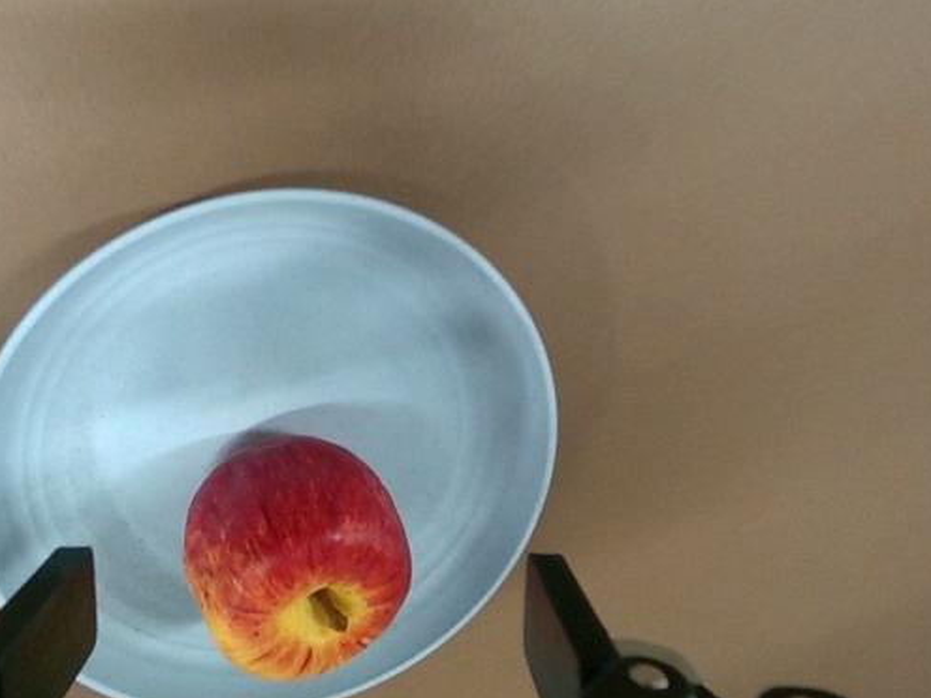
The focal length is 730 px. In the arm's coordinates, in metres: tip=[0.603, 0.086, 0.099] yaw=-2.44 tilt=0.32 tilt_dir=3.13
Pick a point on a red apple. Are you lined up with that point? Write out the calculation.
Red apple: pixel (298, 554)
Going straight down, the gripper lands at: (270, 460)
Gap right in the picture ≈ 0.004 m
Gap up in the picture ≈ -0.017 m
Picture right, in the arm's axes = (cos(yaw), sin(yaw)) = (cos(-2.44), sin(-2.44)) = (-0.764, -0.645)
Picture up, in the arm's axes = (-sin(yaw), cos(yaw)) = (0.645, -0.764)
Move = gap right × picture right + gap up × picture up = 0.004 × (-0.764, -0.645) + (-0.017) × (0.645, -0.764) = (-0.014, 0.010) m
Target = tip + move = (0.603, 0.086) + (-0.014, 0.010) = (0.589, 0.096) m
Distance to move = √((-0.014)² + 0.010²) = 0.017 m
Lined up (within 0.02 m)? 0.017 < 0.02, so yes
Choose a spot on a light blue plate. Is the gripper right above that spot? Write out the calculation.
Light blue plate: pixel (258, 313)
Going straight down, the gripper lands at: (270, 460)
Gap right in the picture ≈ 0.002 m
Gap up in the picture ≈ 0.039 m
Picture right, in the arm's axes = (cos(yaw), sin(yaw)) = (cos(-2.44), sin(-2.44)) = (-0.764, -0.645)
Picture up, in the arm's axes = (-sin(yaw), cos(yaw)) = (0.645, -0.764)
Move = gap right × picture right + gap up × picture up = 0.002 × (-0.764, -0.645) + 0.039 × (0.645, -0.764) = (0.024, -0.031) m
Target = tip + move = (0.603, 0.086) + (0.024, -0.031) = (0.627, 0.055) m
Distance to move = √(0.024² + (-0.031)²) = 0.039 m
Lined up (within 0.02 m)? 0.039 ≥ 0.02, so no
